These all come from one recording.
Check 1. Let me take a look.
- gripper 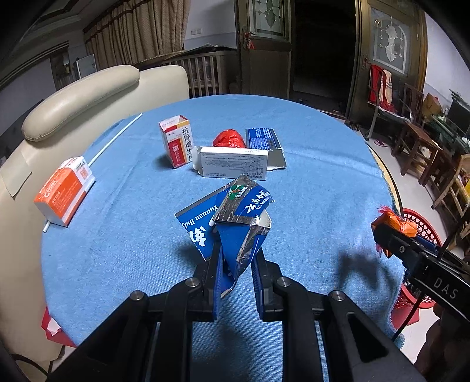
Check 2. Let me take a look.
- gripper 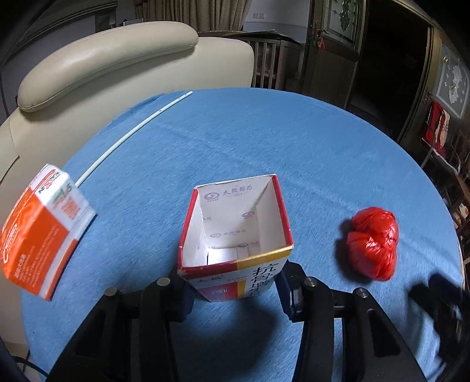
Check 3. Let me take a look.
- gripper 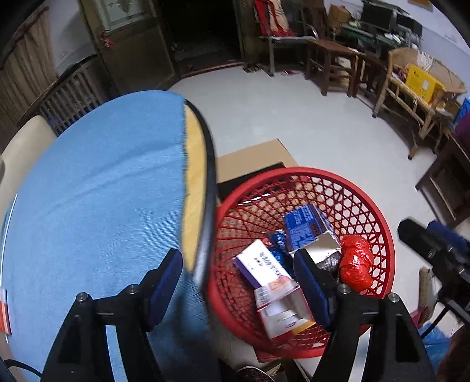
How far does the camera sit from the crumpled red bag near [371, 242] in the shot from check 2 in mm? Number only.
131
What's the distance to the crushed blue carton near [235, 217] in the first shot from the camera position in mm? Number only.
112
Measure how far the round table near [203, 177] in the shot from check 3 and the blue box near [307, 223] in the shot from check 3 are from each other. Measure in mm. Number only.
156
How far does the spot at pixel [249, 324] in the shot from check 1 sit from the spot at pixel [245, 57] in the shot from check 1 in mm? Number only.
1936
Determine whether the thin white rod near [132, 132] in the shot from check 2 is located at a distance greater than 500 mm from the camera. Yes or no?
no
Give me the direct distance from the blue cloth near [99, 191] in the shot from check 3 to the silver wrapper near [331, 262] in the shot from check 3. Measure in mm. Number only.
346
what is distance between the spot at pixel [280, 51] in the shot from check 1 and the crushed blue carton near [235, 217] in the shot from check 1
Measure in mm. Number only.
2300
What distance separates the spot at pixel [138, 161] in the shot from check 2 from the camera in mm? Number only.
244
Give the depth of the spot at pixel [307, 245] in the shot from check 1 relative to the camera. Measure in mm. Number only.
196
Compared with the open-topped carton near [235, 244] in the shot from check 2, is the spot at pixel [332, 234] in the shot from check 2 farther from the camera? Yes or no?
yes
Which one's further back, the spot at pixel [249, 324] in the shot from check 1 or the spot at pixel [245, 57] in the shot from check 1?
spot at pixel [245, 57] in the shot from check 1
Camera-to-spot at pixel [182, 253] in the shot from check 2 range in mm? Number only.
76
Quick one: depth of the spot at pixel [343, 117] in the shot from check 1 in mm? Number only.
2053
